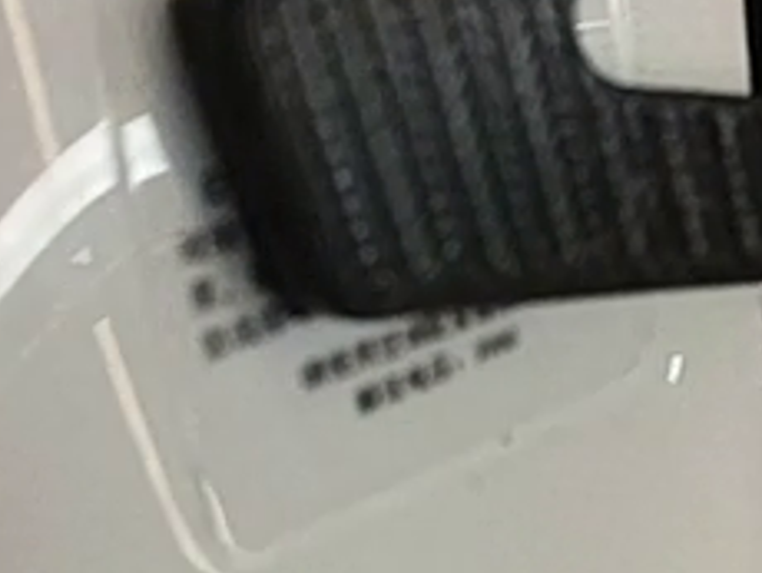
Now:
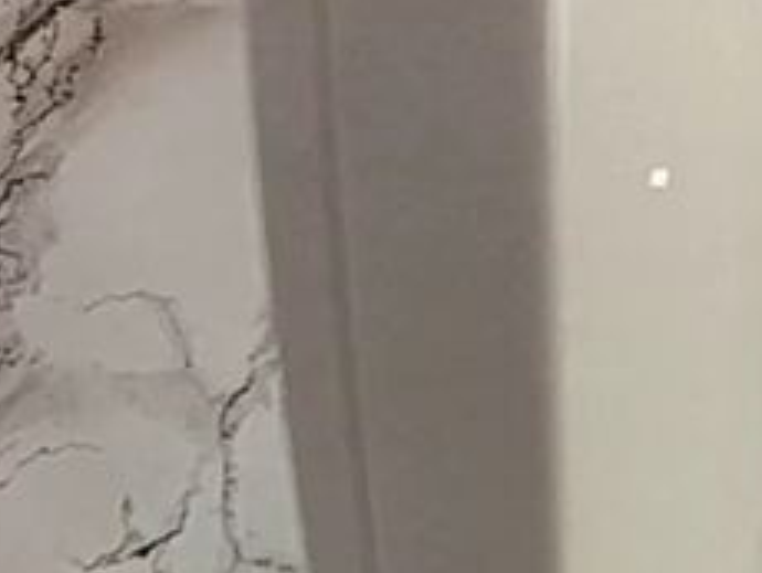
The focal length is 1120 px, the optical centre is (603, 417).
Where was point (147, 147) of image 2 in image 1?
hidden
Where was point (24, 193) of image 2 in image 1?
hidden
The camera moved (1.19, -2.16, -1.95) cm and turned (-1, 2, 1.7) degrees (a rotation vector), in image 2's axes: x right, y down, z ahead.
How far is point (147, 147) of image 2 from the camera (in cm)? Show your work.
Match in image 1: hidden, so can't triangulate
Depth by eye ≈ 26.2 cm
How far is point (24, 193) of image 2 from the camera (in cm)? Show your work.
Match in image 1: hidden, so can't triangulate
Depth by eye ≈ 23.3 cm
